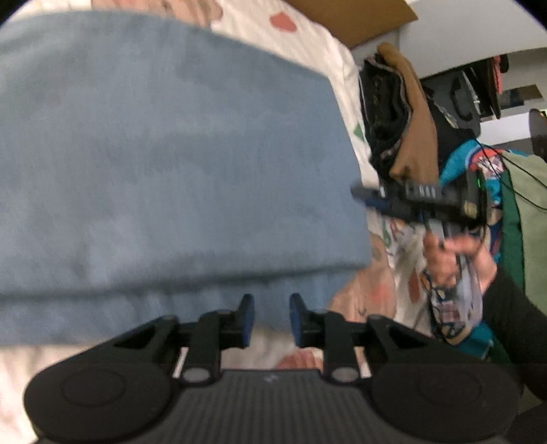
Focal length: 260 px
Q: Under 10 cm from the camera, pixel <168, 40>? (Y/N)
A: N
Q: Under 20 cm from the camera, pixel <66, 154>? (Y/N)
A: Y
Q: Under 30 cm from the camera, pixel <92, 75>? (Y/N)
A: Y
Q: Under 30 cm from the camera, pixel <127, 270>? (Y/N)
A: Y
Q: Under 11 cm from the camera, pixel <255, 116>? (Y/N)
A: N
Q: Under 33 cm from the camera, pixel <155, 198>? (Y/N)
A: Y
